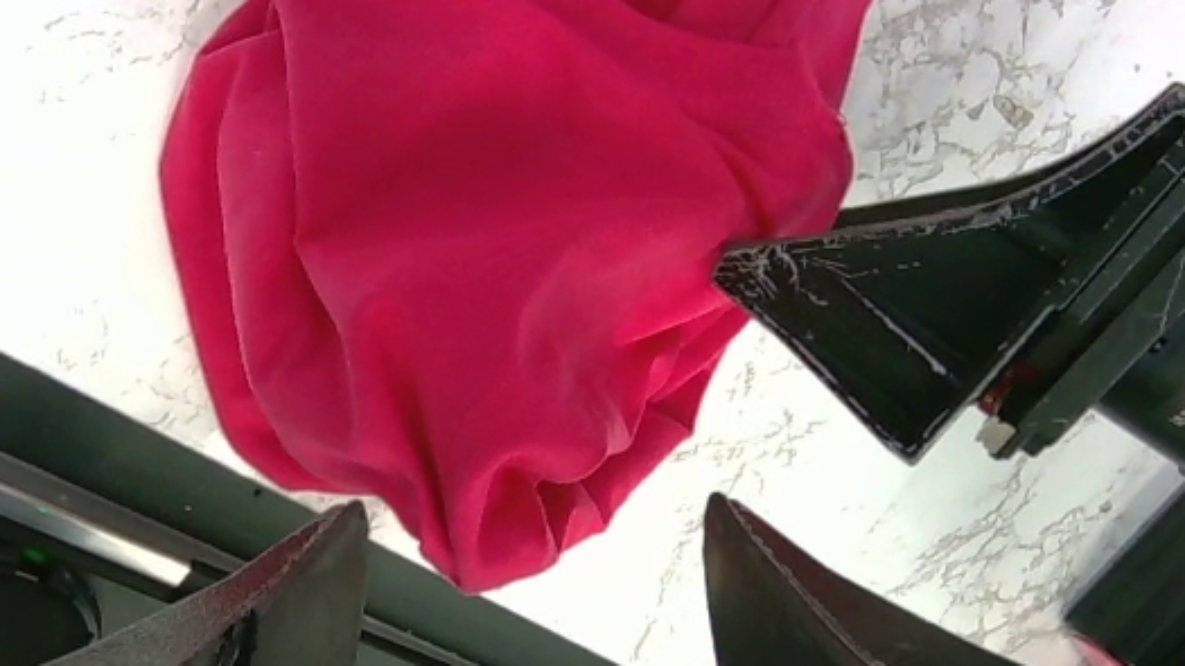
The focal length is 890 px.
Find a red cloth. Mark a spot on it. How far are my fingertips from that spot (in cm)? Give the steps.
Where the fingertips would meet: pixel (530, 520), depth ≈ 14.9 cm
Red cloth: pixel (466, 159), depth ≈ 23.7 cm
Ahead = object depth - fingertip depth = 23.7 - 14.9 = 8.8 cm
Right of the fingertips ≈ -1.8 cm
Down from the fingertips ≈ -8.6 cm
Straight-line distance = √(ahead² + right² + down²) = √(8.8² + (-1.8)² + (-8.6)²) = 12.4 cm
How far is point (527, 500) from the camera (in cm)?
21.3
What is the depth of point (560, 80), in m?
0.240
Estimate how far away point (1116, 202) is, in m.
0.195
